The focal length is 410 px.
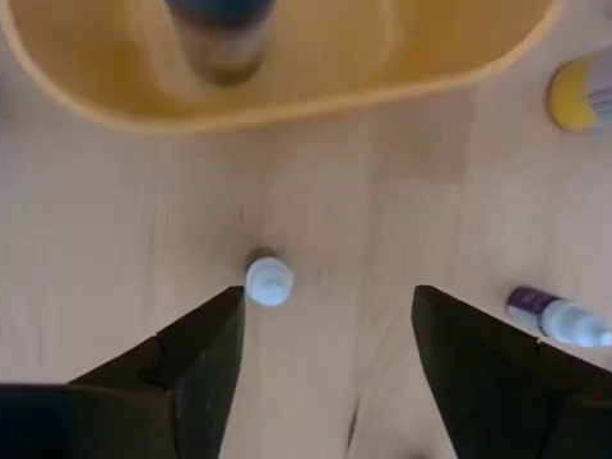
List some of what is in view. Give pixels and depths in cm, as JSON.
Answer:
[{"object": "small white-capped dropper bottle", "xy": [267, 281], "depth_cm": 14.6}]

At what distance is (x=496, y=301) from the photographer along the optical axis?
0.21 metres

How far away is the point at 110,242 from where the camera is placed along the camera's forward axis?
169 millimetres

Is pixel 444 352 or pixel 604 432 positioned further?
pixel 444 352

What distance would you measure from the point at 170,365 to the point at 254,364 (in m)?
0.13

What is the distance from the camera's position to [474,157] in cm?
20.0

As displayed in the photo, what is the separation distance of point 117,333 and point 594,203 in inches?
9.44

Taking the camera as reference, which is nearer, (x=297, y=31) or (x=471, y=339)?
(x=471, y=339)

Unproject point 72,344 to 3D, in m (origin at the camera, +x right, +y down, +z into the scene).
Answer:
(-0.100, 0.050, 0.170)

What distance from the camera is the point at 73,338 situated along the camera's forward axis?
6.68 inches

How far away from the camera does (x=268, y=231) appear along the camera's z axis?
7.19 inches

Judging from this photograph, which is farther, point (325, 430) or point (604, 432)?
point (325, 430)

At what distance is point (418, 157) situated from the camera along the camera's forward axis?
194 mm

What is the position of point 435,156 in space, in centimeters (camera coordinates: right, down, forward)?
(6.0, -3.4, 19.6)

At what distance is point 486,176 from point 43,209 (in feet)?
0.65

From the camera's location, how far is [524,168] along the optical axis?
0.21 m

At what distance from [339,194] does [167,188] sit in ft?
0.25

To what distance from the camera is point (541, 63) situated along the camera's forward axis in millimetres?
202
